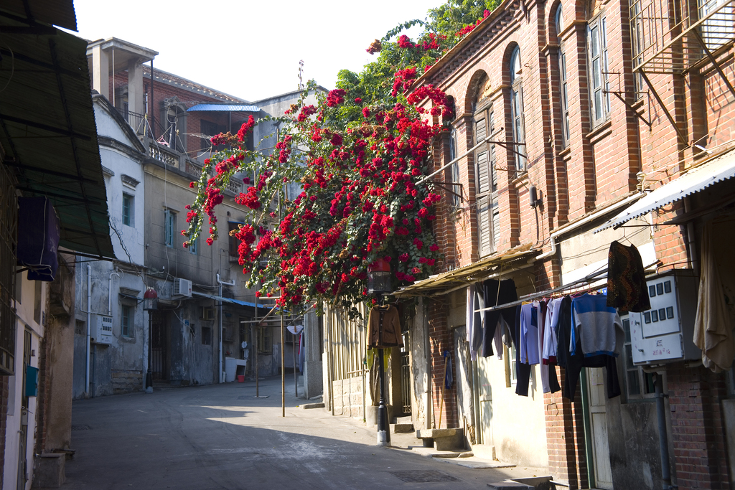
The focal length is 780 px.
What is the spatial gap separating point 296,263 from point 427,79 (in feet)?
16.3

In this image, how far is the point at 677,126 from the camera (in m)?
9.12

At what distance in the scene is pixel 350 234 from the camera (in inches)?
643

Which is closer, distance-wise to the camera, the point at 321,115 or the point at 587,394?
the point at 587,394

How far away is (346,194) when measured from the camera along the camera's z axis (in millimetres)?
17188

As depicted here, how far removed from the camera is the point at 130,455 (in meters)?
14.6

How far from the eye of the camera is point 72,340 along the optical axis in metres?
16.3

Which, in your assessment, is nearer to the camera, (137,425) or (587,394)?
(587,394)

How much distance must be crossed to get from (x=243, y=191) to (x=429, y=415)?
70.0 feet

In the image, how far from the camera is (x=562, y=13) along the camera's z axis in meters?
12.1

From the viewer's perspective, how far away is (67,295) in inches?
608

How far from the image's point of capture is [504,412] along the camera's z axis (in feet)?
45.6

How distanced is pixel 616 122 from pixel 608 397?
12.3 feet

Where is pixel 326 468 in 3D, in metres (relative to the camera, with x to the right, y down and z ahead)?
(-0.68, 3.70, 12.85)

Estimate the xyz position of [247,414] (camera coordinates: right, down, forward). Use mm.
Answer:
(-3136, 4446, 20375)

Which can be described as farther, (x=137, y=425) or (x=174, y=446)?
(x=137, y=425)

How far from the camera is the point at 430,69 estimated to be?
54.3ft

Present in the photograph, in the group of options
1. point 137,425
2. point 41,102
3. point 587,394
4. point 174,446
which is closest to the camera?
point 41,102

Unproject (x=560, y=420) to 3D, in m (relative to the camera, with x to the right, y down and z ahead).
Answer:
(2.91, 2.66, 11.73)

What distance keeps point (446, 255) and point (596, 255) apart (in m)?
5.29

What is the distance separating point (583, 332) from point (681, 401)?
4.53 feet

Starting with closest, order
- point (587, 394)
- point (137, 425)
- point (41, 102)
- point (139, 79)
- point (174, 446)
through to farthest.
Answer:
point (41, 102) < point (587, 394) < point (174, 446) < point (137, 425) < point (139, 79)

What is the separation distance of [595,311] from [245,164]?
11.5 meters
